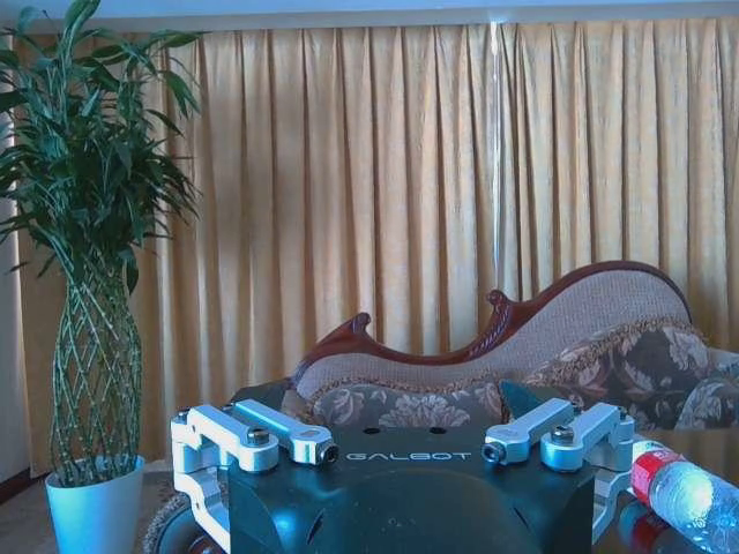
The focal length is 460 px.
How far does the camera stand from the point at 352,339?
187.4cm

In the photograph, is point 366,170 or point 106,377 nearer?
point 106,377

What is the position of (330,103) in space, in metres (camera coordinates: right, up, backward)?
(-0.215, 0.950, -2.396)

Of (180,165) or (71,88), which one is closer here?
(71,88)

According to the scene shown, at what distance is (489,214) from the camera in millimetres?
2399

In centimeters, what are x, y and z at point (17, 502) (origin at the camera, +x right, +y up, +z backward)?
(-171.3, -106.5, -218.9)

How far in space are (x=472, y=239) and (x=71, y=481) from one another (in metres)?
2.035

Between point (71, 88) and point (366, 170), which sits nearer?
point (71, 88)

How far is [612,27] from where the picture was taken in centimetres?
242.4

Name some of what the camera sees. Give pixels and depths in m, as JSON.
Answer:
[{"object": "bottle", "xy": [687, 498], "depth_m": 0.409}]

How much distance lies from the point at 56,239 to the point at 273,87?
1.307m

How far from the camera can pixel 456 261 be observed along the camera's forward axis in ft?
7.868

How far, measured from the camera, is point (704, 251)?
2.445 m

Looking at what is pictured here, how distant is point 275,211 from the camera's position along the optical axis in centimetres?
241.1

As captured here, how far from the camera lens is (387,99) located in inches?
94.23

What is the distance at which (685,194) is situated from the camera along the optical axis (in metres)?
2.429

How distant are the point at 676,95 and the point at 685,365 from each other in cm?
164.9

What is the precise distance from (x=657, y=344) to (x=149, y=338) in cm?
232.4
